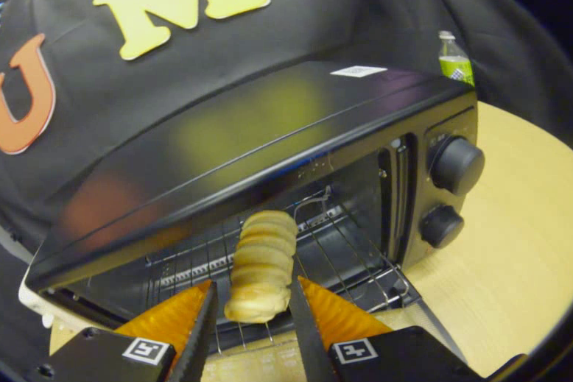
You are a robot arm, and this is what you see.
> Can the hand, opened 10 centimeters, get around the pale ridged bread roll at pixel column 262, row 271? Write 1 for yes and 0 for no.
1
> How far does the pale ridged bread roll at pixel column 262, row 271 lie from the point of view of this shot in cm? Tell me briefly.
Depth: 14.6 centimeters.
